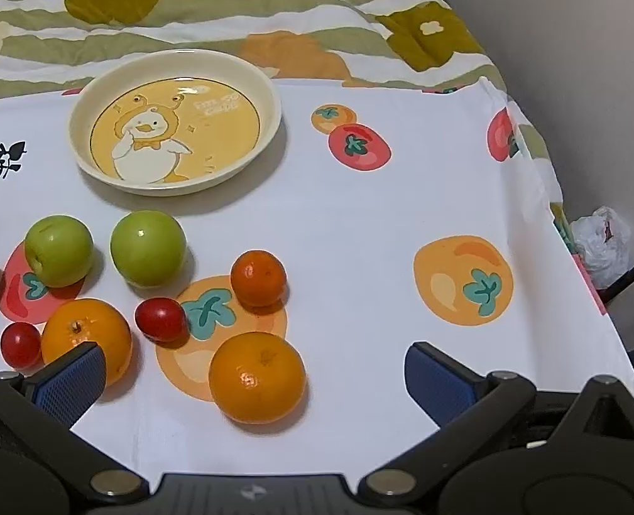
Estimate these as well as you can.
Give me the depth of the point at 194,270.
[a] 34.2cm
[b] 78.4cm
[c] 51.8cm
[d] 22.6cm
Answer: [a] 34.2cm
Work out how far the cream duck-print plate @ 176,124 is from the camera's viewpoint.
[a] 9.9cm
[b] 20.3cm
[c] 41.7cm
[d] 4.8cm
Answer: [c] 41.7cm
Check which of the white printed cloth @ 369,225 and the wall @ 621,7 is farther from the camera.
[a] the wall
[b] the white printed cloth
Answer: [a] the wall
Say how far the white printed cloth @ 369,225 is from the wall @ 621,7.
[a] 75.0cm
[b] 114.1cm
Answer: [a] 75.0cm
Depth to the point at 344,17, please.
[a] 45.4cm
[b] 82.7cm
[c] 273.8cm
[d] 150.5cm
Answer: [b] 82.7cm
How far away does the point at 176,463 sit from the point where this was shot?
[a] 8.7cm
[b] 5.0cm
[c] 26.3cm
[d] 15.1cm
Answer: [c] 26.3cm
Estimate how far from the lens the point at 351,171 is.
[a] 41.5cm
[b] 64.3cm
[c] 26.7cm
[d] 17.2cm
Answer: [a] 41.5cm
